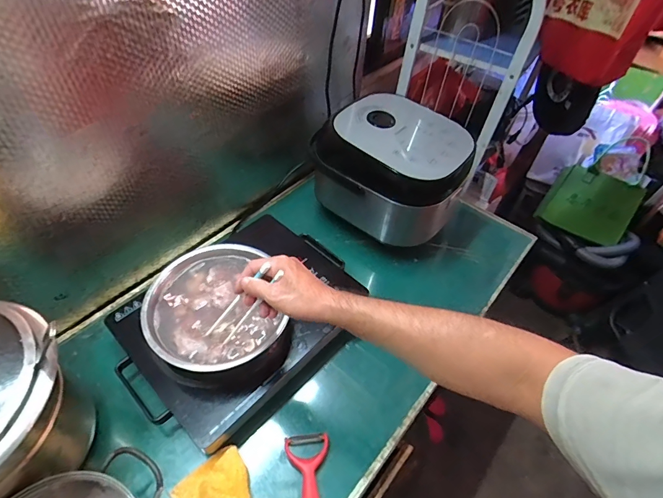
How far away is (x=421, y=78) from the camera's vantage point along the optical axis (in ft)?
3.871

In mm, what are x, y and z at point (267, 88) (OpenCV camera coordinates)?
(-141, -358, 835)

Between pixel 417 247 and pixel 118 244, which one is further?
pixel 417 247

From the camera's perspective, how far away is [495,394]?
1.290 ft

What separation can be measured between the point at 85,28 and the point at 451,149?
67.1 cm

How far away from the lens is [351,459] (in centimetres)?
62.6

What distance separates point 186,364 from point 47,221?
32.7 centimetres

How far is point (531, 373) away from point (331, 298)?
8.71 inches

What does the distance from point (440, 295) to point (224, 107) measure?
0.645 metres

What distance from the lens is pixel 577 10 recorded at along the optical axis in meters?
0.959

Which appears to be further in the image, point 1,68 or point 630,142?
point 630,142

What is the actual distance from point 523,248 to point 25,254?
1075mm

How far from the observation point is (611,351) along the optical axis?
1.475 metres

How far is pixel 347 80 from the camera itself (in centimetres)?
101.8

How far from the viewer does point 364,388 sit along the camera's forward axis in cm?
68.1

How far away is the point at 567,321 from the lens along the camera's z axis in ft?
6.146

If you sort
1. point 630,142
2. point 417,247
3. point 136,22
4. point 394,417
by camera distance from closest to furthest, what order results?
point 136,22
point 394,417
point 417,247
point 630,142

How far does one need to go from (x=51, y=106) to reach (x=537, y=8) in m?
0.955

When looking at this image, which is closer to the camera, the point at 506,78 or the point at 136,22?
the point at 136,22

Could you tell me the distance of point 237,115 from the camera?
31.48 inches

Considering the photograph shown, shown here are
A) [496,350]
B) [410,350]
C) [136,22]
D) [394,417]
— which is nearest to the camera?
[496,350]

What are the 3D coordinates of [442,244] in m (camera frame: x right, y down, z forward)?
(0.282, -0.012, 0.966)

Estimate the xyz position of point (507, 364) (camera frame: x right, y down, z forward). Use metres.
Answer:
(0.175, 0.114, 0.378)
